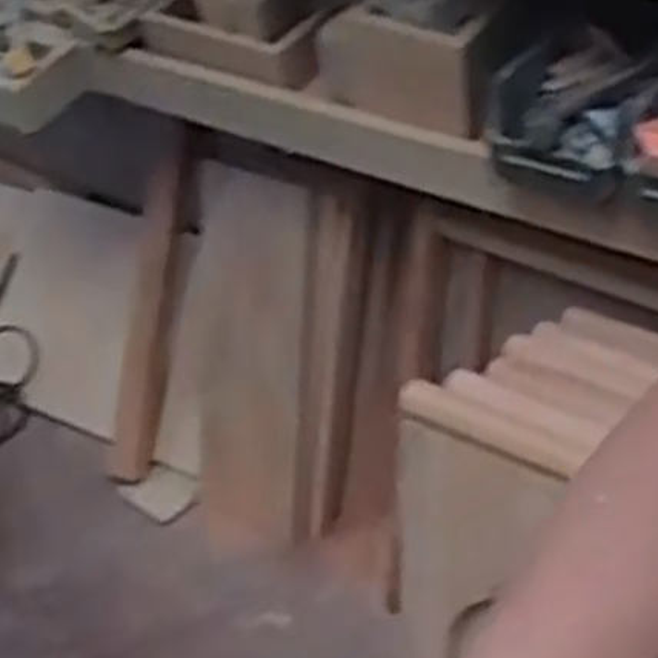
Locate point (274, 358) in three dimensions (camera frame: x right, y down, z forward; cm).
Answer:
(-7.6, 4.1, 169.1)

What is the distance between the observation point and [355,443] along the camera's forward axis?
5.650ft

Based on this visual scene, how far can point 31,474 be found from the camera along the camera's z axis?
1.920m

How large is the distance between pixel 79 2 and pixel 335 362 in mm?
584

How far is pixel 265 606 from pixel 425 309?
0.515m

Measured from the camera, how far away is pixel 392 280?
1.486 meters

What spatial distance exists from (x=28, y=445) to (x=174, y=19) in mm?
861

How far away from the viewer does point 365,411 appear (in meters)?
1.694

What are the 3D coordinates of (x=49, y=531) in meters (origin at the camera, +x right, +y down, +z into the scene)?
(-0.415, 0.299, 1.848)

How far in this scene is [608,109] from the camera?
3.418 ft

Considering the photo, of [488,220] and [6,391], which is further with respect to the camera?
[6,391]

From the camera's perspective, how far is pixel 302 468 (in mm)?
1761

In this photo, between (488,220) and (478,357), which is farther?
(478,357)

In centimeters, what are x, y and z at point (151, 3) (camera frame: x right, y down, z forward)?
(-20.3, -37.1, 135.5)

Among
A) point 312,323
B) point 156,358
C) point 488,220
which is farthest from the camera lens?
point 156,358

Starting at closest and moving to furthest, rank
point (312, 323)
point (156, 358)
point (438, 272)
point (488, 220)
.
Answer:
point (488, 220)
point (438, 272)
point (312, 323)
point (156, 358)

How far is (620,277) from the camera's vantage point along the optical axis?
1226 mm

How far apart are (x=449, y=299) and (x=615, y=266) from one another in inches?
10.17

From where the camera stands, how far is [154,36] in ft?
4.436

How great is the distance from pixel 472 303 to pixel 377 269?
0.149 metres

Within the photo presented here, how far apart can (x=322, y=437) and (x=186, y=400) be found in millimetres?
207

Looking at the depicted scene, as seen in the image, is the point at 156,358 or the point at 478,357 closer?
the point at 478,357

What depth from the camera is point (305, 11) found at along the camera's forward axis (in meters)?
1.258
